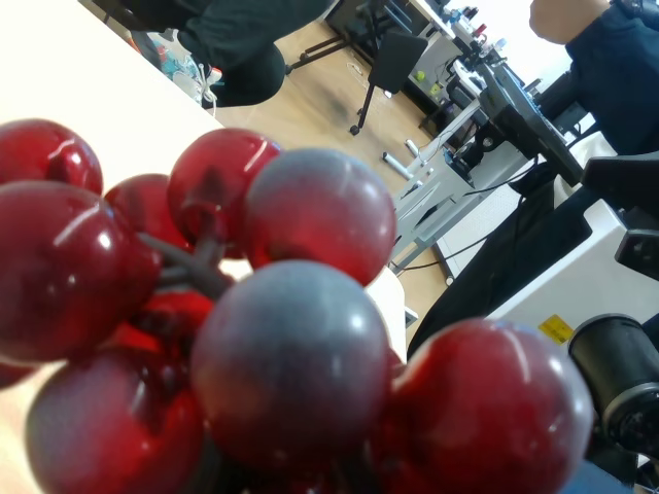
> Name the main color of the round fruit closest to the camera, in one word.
Red
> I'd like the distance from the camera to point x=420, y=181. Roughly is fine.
1.1m
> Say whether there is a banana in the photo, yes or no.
No, there isn't one.
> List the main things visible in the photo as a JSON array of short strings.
["shiny red grapes", "pale tabletop", "wooden-looking floor", "white and grey equipment", "black cylindrical object", "cables", "person in dark clothing"]
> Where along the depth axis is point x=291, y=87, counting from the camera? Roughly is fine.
3.3m
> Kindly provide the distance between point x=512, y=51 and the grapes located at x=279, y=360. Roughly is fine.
4.2m
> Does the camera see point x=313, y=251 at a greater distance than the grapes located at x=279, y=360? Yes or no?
Yes
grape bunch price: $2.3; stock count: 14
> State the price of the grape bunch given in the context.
$2.3
